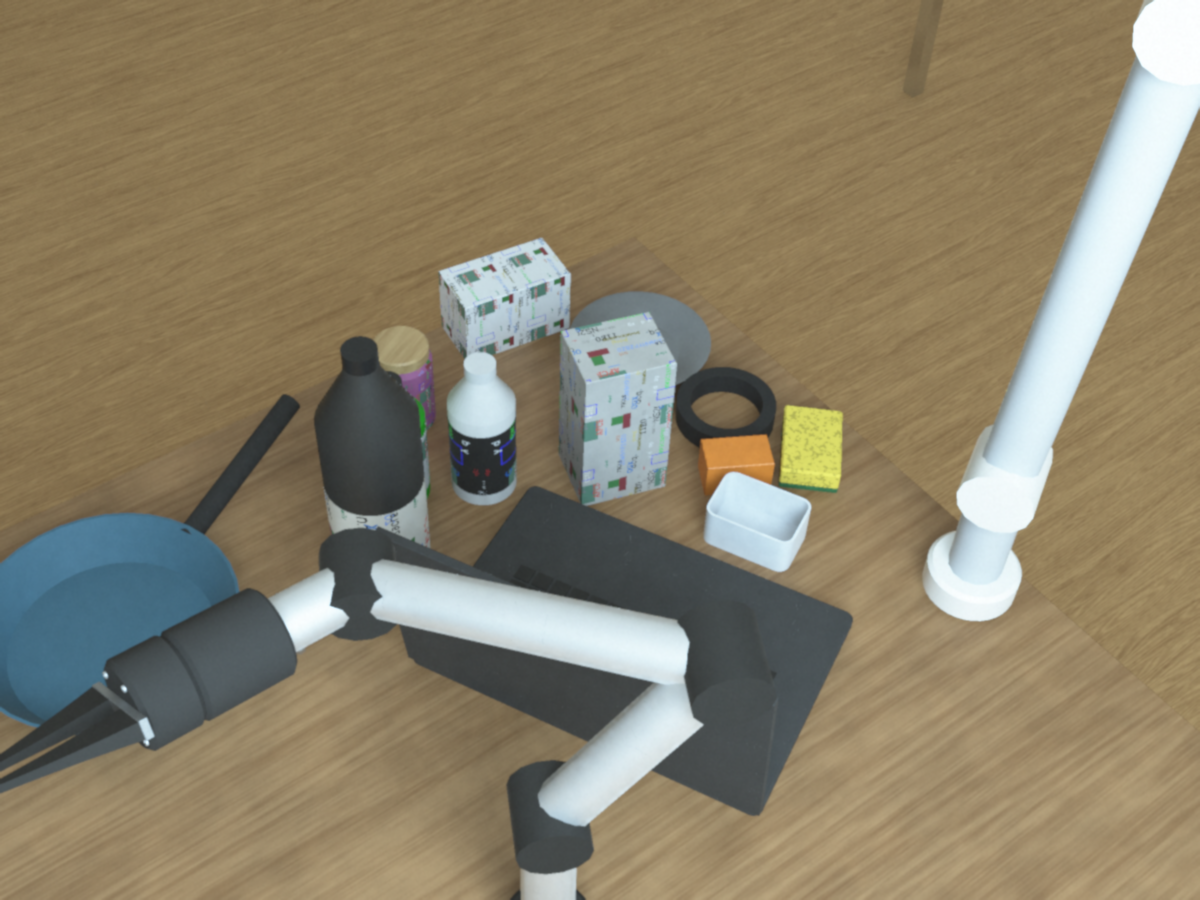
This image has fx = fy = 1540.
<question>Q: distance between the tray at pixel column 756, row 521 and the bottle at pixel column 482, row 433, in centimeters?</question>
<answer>29</answer>
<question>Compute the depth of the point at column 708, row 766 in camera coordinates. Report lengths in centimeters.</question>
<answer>127</answer>
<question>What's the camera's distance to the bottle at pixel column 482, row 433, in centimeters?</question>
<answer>145</answer>
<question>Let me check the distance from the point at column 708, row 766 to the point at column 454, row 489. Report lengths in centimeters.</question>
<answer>42</answer>
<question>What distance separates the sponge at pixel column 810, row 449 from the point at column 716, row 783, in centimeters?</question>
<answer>41</answer>
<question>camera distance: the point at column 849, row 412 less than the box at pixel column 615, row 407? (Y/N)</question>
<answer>N</answer>
